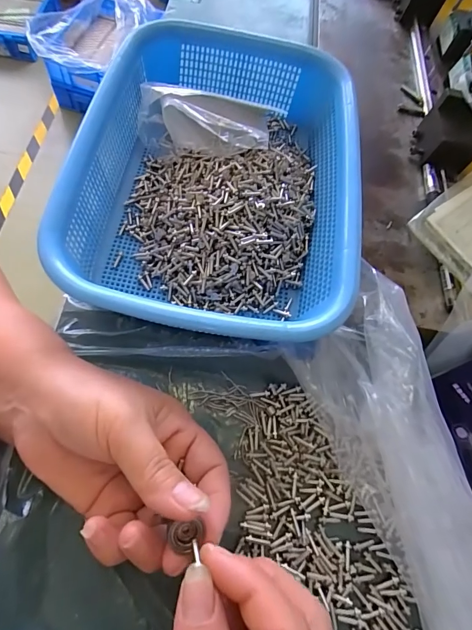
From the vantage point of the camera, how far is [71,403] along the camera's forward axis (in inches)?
7.90

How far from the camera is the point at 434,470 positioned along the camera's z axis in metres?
0.237

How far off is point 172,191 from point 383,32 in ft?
1.226

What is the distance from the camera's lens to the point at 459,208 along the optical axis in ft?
1.074

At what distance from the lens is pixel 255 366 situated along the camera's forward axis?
0.932 feet

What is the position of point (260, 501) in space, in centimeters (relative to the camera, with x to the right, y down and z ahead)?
(1.4, 11.8, 25.6)

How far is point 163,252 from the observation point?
294 millimetres

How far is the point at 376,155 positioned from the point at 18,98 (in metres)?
1.583

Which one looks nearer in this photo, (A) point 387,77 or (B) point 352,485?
(B) point 352,485

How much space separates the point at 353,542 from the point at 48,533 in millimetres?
188

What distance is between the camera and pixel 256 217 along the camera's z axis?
0.958 feet

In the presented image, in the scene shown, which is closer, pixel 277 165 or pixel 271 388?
pixel 271 388

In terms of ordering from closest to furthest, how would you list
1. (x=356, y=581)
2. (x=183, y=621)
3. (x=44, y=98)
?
(x=183, y=621) < (x=356, y=581) < (x=44, y=98)

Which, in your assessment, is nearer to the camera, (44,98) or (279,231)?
(279,231)

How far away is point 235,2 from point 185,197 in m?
0.359

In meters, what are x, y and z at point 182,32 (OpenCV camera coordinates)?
(-0.050, -0.266, 0.321)

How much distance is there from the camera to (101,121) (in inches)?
10.81

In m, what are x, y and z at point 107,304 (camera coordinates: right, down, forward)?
(-0.076, -0.007, 0.214)

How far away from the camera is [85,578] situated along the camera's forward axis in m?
0.226

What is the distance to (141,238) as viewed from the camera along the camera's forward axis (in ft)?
1.001

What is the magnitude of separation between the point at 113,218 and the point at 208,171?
3.64 inches

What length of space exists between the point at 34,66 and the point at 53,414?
1.708 meters

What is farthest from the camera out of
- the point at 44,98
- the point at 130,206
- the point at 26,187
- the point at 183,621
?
the point at 44,98
